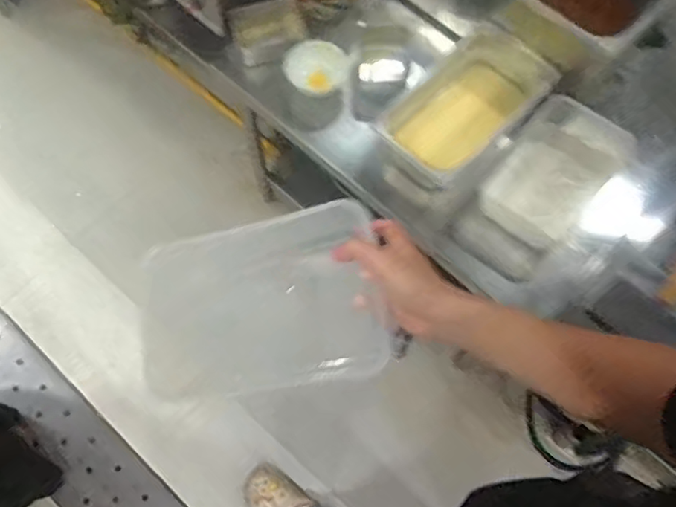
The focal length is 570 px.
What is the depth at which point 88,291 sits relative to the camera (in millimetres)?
1495

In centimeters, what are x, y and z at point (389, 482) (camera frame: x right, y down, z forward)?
(12.5, 55.8, 138.2)

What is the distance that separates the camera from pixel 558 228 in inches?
38.21

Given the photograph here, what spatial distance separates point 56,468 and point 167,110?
1.062m

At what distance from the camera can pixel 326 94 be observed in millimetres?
1058

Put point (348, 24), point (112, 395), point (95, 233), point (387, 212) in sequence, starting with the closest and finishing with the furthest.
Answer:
point (387, 212) → point (348, 24) → point (112, 395) → point (95, 233)

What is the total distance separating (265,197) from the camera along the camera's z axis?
5.244 feet

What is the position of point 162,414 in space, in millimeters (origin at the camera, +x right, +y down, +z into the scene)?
(-438, 402, 1403)

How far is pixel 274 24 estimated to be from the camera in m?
1.114

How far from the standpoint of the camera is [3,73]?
1825 mm

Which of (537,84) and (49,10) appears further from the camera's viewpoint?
(49,10)

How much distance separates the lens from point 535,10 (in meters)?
0.963

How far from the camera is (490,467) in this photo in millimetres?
1367

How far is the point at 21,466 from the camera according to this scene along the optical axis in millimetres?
1264

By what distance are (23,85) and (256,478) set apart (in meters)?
1.449

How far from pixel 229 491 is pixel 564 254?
952 mm

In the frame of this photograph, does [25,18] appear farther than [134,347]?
Yes

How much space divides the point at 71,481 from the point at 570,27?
1.419 metres

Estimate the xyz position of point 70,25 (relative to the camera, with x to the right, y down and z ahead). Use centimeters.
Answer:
(-87.8, -74.7, 183.8)

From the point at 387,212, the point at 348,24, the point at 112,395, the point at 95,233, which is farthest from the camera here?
the point at 95,233

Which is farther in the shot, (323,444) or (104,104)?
(104,104)

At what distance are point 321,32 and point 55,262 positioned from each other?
0.950 m

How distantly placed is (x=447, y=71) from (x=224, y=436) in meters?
0.995
